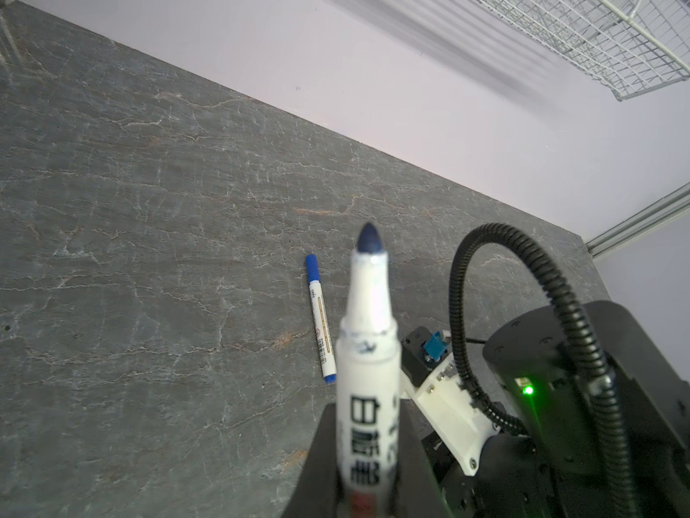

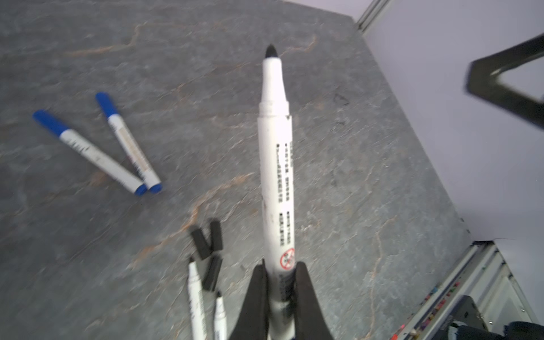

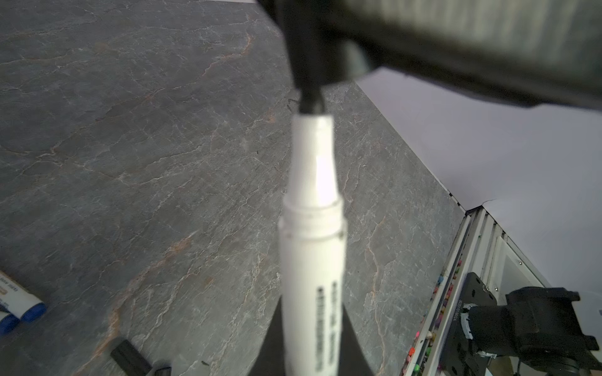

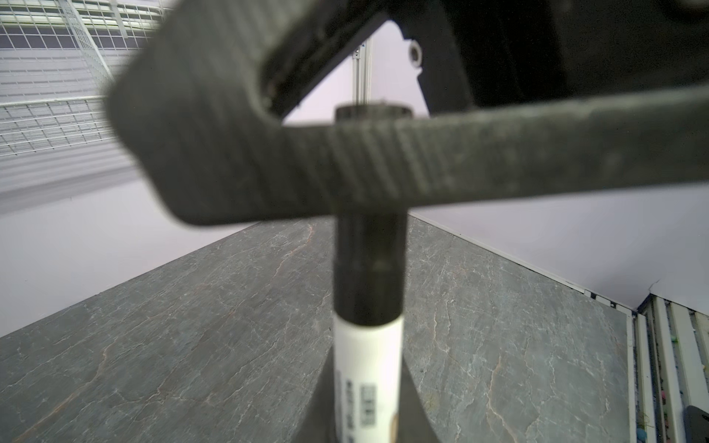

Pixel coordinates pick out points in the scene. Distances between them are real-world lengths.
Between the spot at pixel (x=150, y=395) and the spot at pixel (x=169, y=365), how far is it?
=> About 3.6cm
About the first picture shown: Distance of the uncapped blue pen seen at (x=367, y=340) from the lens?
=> About 5.6cm
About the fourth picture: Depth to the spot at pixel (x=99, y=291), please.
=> About 44.1cm
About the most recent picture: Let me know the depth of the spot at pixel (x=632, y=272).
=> About 46.7cm
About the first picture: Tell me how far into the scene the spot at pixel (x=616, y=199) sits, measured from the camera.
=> About 61.1cm
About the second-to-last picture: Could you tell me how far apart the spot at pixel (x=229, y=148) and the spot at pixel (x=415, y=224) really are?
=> About 36.9cm
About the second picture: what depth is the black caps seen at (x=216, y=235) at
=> About 24.0cm
